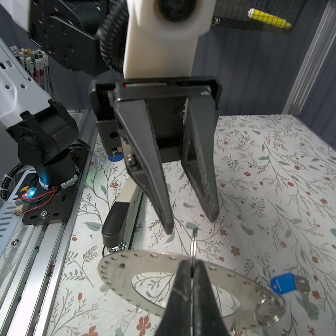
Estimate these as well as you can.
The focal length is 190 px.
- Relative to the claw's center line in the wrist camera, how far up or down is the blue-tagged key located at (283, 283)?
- The tool-frame vertical offset from the gripper line to the blue-tagged key located at (283, 283) comes out to 20.0 centimeters down.
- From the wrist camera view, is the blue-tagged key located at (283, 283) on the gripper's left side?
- No
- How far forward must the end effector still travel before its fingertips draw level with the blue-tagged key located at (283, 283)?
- Depth-wise, along the approach, the blue-tagged key located at (283, 283) lies in front of the fingers by 11.9 centimeters.
